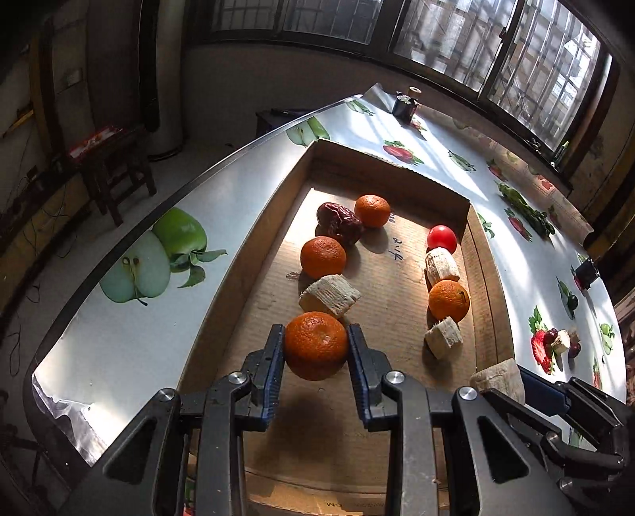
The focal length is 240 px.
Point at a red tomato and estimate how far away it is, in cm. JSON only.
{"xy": [441, 237], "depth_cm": 20.6}
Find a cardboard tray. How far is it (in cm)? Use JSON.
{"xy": [486, 278], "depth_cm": 19.4}
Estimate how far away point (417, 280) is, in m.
0.199
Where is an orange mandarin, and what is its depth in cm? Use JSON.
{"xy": [316, 344], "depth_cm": 10.2}
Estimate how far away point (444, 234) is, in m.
0.205
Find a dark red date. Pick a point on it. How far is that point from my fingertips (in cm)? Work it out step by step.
Where the fingertips would meet: pixel (316, 330), depth ≈ 13.1 cm
Dark red date: pixel (339, 227), depth ≈ 18.8 cm
Ahead = object depth - fingertip depth = 18.8 - 13.1 = 5.7 cm
Right of the fingertips ≈ 1.8 cm
Down from the fingertips ≈ -6.6 cm
Total distance = sqrt(ahead^2 + right^2 + down^2) = sqrt(5.7^2 + 1.8^2 + (-6.6)^2) = 8.9 cm
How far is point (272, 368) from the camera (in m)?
0.084
